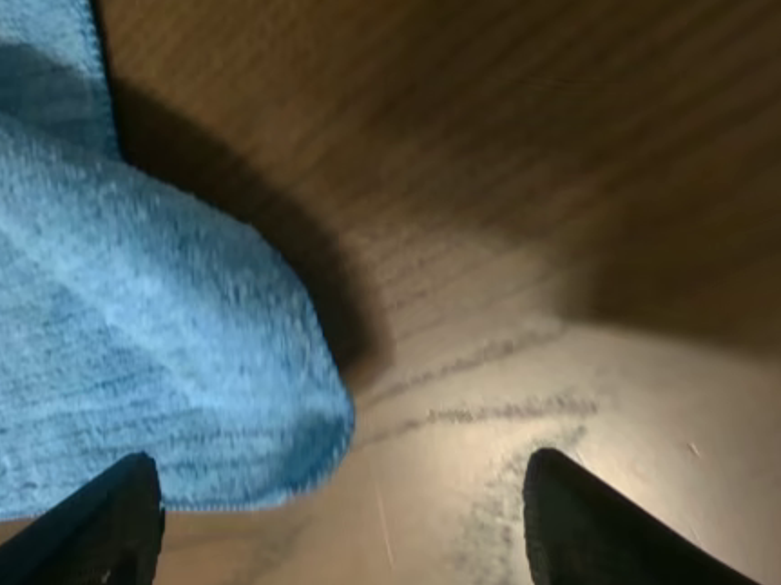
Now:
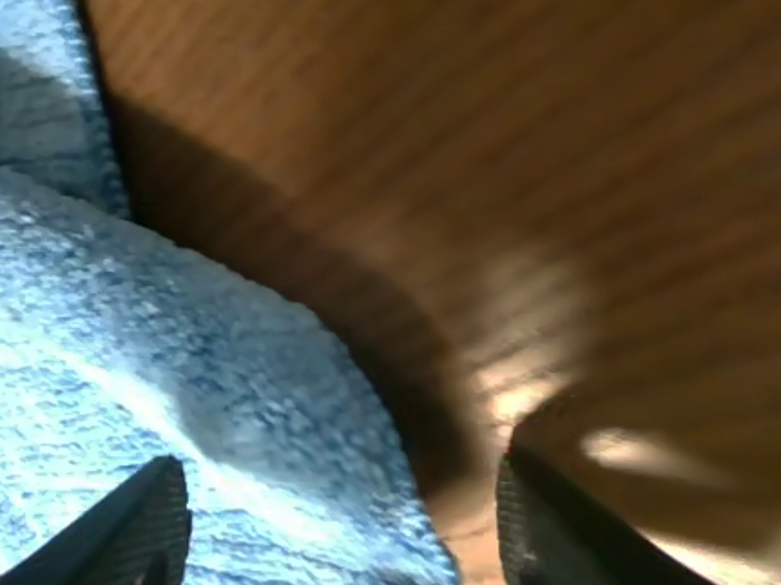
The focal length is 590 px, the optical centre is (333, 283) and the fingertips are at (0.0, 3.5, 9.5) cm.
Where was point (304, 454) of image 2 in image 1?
[248, 314]
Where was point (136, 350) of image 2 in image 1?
[132, 246]
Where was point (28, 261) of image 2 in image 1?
[54, 185]
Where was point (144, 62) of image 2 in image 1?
[141, 57]
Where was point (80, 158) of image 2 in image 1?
[88, 124]
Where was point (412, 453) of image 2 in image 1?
[322, 316]
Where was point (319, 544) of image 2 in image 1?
[262, 414]
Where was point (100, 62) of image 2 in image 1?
[108, 56]
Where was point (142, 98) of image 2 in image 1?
[138, 82]
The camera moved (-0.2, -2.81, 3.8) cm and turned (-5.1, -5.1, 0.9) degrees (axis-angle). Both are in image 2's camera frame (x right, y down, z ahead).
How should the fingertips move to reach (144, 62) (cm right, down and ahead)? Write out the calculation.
Same point in image 1: (141, 57)
Lens distortion: small
Corrected for the turn = (141, 57) rotated by (5.1, 5.1, -0.9) degrees = (187, 4)
Disparity in y = 4 - 62 = -58 px
Pixels from centre = 4 - 283 = -279 px
Depth = (focal length * move down - pixels from centre * move ahead) / disparity = (590 * (-2.81) - (-279) * 3.8) / (-58) = (-1657.9 - (-1060.2)) / (-58) = -597.7 / (-58) = 10.3 cm
Right of the camera = (x - centre x) * depth / focal length = (144 - 333) * 10.3 / 590 = -3.3 cm
Down from the camera = (y - centre y) * depth / focal length = (62 - 283) * 10.3 / 590 = -3.9 cm
Offset = (right, down, depth) - fingertips = (-3.3, -3.9, 10.3) - (0.0, 3.5, 9.5) = (-3.3, -7.4, 0.8) cm
Between the fingers? no
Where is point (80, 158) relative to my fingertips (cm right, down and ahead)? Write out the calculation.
Same point in image 1: (88, 124)
Lens distortion: small
Corrected for the turn = (88, 124) rotated by (5.1, 5.1, -0.9) degrees = (139, 76)
Disparity in y = 76 - 158 = -82 px
Pixels from centre = 76 - 283 = -207 px
Depth = (focal length * move down - pixels from centre * move ahead) / disparity = (590 * (-2.81) - (-207) * 3.8) / (-82) = (-1657.9 - (-786.6)) / (-82) = -871.3 / (-82) = 10.6 cm
Right of the camera = (x - centre x) * depth / focal length = (80 - 333) * 10.6 / 590 = -4.5 cm
Down from the camera = (y - centre y) * depth / focal length = (158 - 283) * 10.6 / 590 = -2.2 cm
Offset = (right, down, depth) - fingertips = (-4.5, -2.2, 10.6) - (0.0, 3.5, 9.5) = (-4.5, -5.7, 1.1) cm
Between the fingers? no
